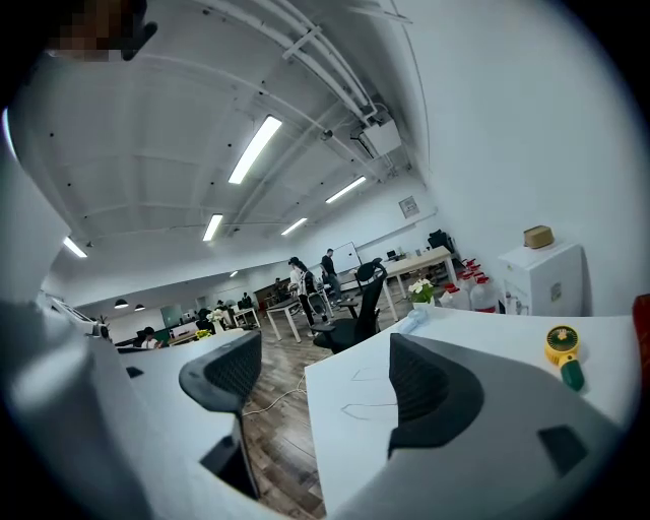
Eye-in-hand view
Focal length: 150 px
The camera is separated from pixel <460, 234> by 2.3m.
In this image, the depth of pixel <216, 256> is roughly 4.7m.
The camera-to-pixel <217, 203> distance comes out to 3.6m.
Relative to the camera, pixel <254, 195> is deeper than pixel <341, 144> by 1.4m.
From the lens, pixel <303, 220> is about 5.4m away.
